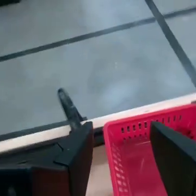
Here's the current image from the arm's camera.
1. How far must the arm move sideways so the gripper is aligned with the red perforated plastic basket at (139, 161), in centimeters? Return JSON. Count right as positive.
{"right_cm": 3.0}
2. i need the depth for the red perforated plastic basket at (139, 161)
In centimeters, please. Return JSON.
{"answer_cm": 22.7}
